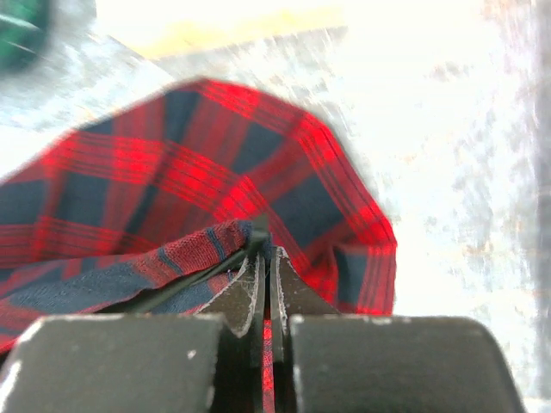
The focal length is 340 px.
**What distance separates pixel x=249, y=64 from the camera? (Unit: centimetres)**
26.8

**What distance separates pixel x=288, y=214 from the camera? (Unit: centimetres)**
25.3

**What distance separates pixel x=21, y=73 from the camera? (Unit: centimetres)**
32.6

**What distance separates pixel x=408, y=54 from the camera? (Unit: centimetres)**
23.9

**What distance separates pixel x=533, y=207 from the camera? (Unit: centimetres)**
22.1

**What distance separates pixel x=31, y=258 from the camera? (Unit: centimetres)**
27.9

